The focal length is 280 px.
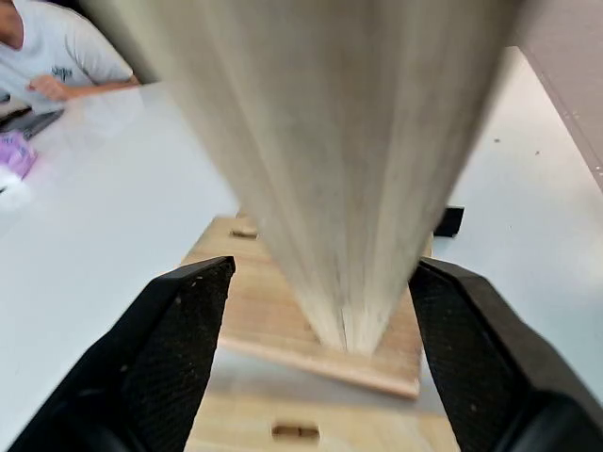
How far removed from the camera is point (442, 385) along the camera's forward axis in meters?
0.074

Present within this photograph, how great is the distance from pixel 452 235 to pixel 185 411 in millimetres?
262

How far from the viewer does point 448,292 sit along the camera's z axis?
0.228ft

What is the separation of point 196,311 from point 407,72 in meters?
0.072

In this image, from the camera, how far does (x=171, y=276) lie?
7.6 cm

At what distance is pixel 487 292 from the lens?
66mm

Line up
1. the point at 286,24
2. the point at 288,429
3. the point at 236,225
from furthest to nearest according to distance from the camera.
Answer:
the point at 236,225 > the point at 288,429 > the point at 286,24

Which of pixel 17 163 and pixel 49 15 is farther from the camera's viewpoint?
pixel 49 15

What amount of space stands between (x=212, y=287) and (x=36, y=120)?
101.5 cm

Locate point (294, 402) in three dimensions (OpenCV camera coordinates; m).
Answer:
(-0.011, 0.102, 0.184)

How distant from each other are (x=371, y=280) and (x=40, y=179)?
693mm

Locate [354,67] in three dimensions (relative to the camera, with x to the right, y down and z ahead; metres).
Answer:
(0.008, -0.032, 0.052)

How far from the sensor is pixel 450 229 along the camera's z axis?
10.35 inches

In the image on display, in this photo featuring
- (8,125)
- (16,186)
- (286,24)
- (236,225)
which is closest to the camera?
(286,24)

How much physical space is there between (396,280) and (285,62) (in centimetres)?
6.3

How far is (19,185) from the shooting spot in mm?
529

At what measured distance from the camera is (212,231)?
0.999 ft

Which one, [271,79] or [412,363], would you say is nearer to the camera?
[271,79]

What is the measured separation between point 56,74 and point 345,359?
125.2 centimetres

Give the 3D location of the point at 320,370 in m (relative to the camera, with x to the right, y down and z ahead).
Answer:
(0.007, 0.087, 0.197)

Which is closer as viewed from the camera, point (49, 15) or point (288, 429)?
point (288, 429)

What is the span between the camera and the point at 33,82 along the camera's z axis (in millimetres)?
806

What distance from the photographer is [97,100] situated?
2.524ft
